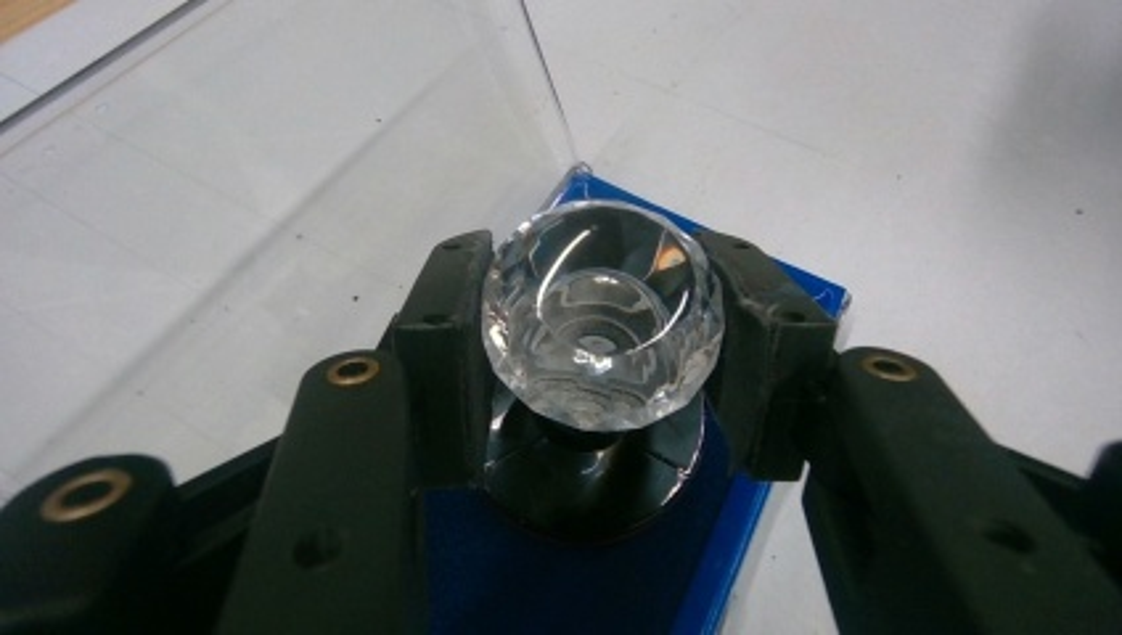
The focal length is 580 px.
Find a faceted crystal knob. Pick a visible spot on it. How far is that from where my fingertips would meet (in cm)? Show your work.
Where the fingertips would meet: pixel (587, 293), depth ≈ 10.8 cm
Faceted crystal knob: pixel (586, 374), depth ≈ 8.8 cm
Forward = object depth - fingertip depth = 8.8 - 10.8 = -2.0 cm
Right of the fingertips ≈ -0.1 cm
Down from the fingertips ≈ 1.3 cm
Total distance = sqrt(forward^2 + right^2 + down^2) = sqrt((-2.0)^2 + (-0.1)^2 + 1.3^2) = 2.4 cm
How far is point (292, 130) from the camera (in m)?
0.197
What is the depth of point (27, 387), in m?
0.149
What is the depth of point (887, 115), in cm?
21.1
